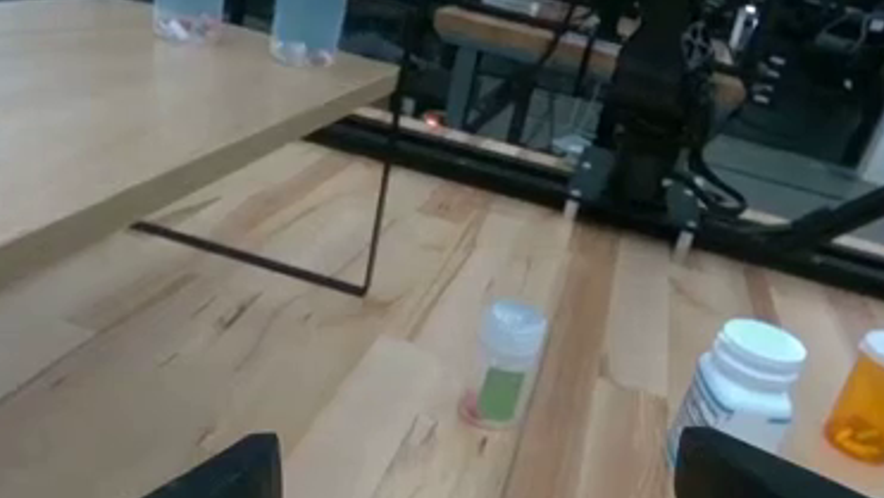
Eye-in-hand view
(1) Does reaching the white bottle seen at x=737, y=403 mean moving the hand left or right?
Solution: right
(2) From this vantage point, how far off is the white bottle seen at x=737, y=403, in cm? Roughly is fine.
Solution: 36 cm
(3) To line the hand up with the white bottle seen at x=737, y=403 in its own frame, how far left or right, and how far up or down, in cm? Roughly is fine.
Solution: 14 cm to the right; 10 cm down
